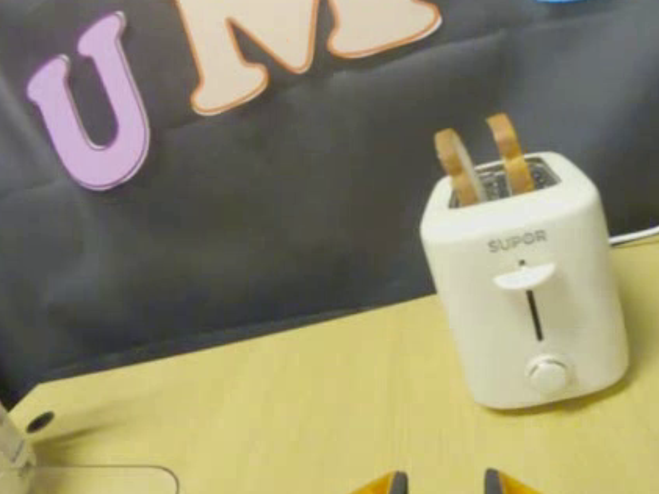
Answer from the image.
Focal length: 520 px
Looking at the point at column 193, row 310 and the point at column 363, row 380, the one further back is the point at column 193, row 310.
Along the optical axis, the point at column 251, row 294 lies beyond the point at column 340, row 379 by 12.1 in.
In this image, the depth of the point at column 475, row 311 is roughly 13.4 in.
